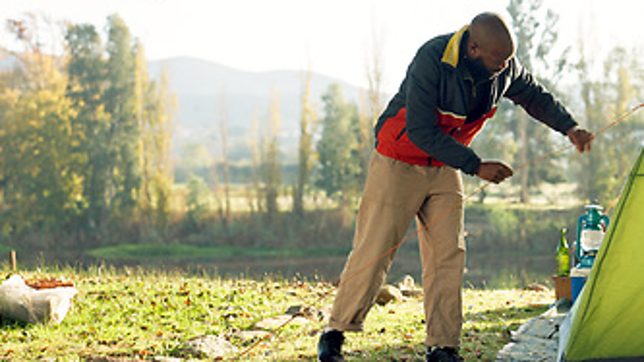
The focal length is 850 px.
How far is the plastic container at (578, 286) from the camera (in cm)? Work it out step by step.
Endpoints: (587, 267), (573, 302)
True size ≈ 26.2 cm
Apparent size = √((587 − 573)² + (302 − 267)²) = 38 px
Distance from the camera = focal length × true size ÷ apparent size = 850 × 26.2 ÷ 38 = 586.1 cm
